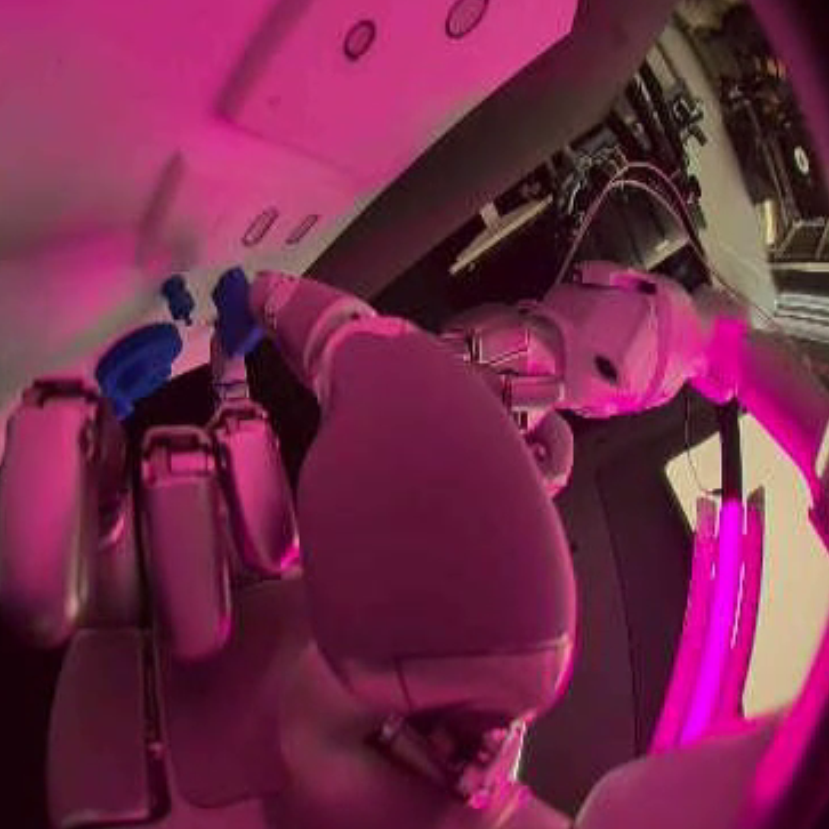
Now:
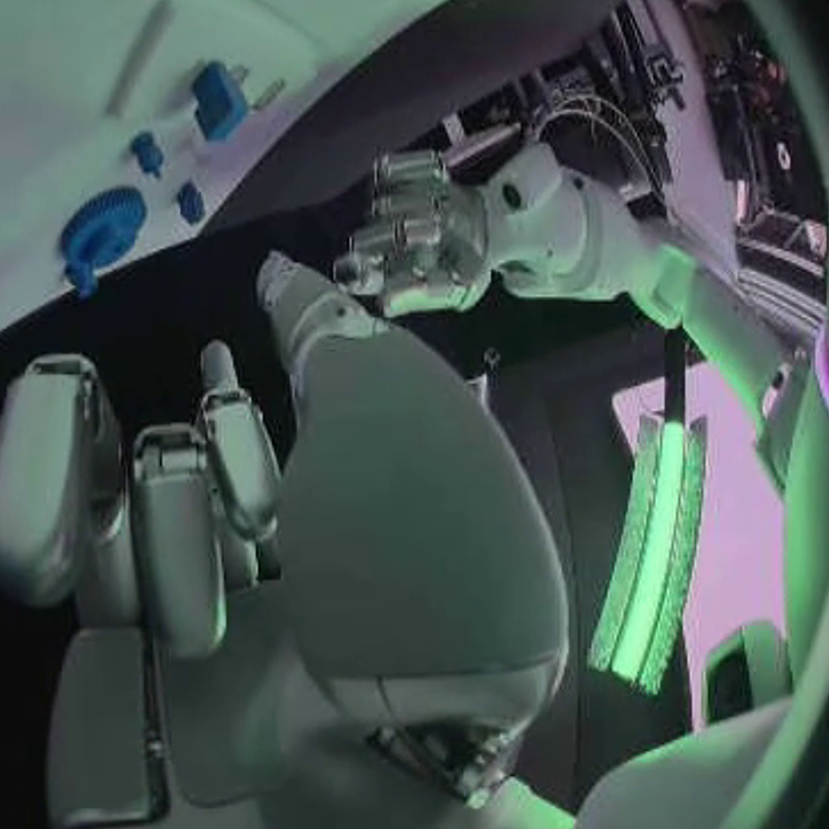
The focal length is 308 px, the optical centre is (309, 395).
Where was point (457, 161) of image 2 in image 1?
[492, 242]
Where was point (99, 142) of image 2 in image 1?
[126, 290]
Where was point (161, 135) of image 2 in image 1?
[190, 280]
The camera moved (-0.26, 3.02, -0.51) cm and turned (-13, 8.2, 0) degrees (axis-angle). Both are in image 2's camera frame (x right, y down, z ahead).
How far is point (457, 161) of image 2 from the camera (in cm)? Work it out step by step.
In image 1: (492, 242)
Lens distortion: too large to triangulate
Estimated depth ~ 117.1 cm
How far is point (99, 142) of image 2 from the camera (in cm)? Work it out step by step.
In image 1: (126, 290)
Lens distortion: too large to triangulate
Estimated depth ~ 10.6 cm
